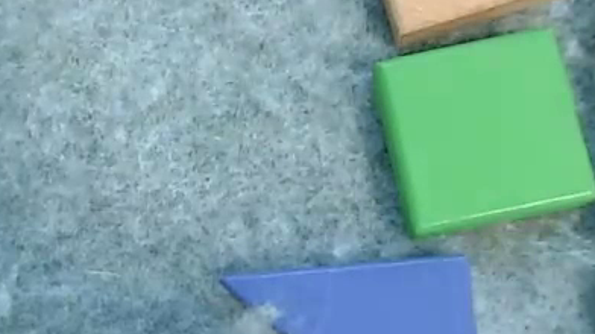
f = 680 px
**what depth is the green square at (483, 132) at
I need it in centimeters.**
~13.0 centimeters

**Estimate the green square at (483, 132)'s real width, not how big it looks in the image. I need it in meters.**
~0.035 meters

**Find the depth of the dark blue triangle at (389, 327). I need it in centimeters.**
~12.7 centimeters

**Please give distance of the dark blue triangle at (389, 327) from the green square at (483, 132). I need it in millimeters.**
~41 millimeters

